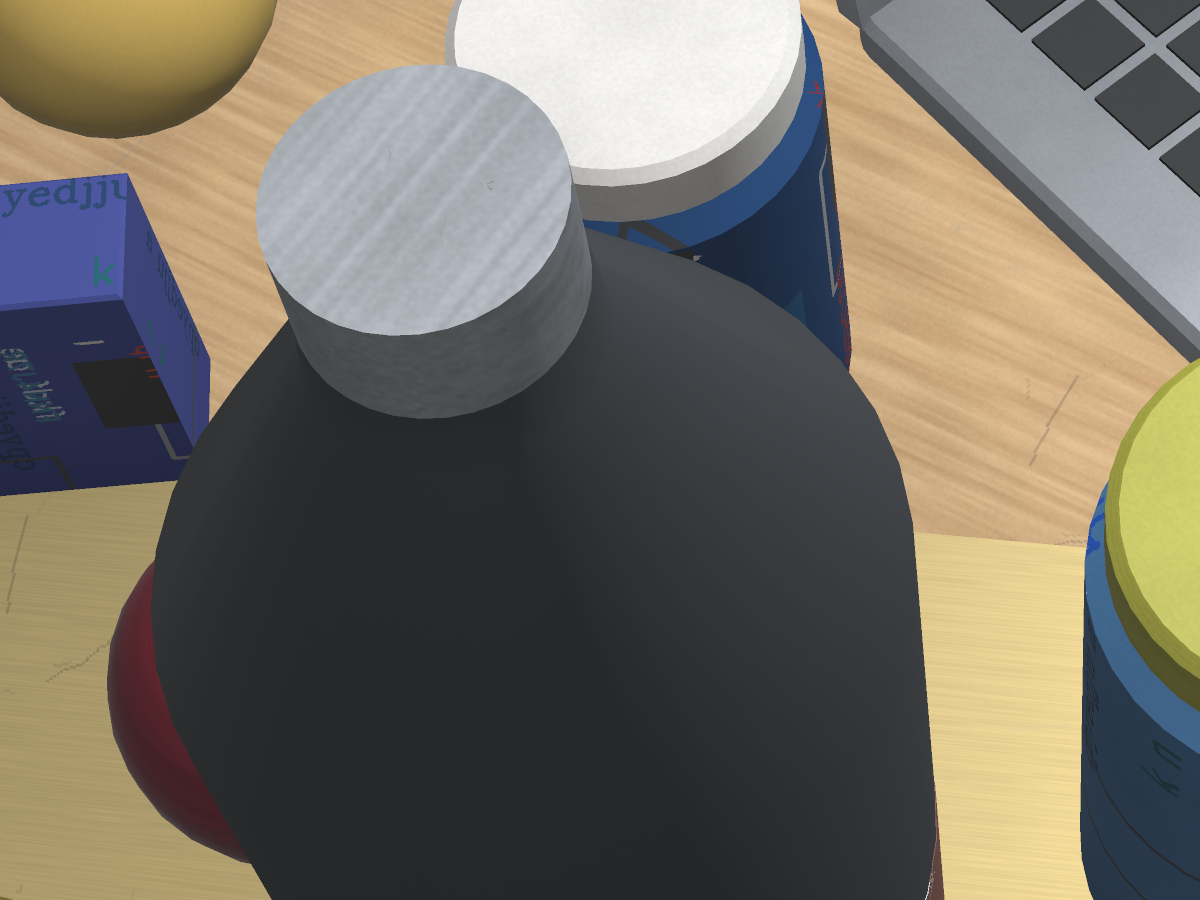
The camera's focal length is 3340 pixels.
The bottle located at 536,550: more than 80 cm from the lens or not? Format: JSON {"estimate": false}
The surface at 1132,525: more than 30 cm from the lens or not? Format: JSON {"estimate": true}
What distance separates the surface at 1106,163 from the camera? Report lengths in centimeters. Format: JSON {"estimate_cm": 65.9}
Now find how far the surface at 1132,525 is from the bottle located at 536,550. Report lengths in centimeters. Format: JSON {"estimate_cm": 17.2}
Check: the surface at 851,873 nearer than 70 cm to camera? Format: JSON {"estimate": true}
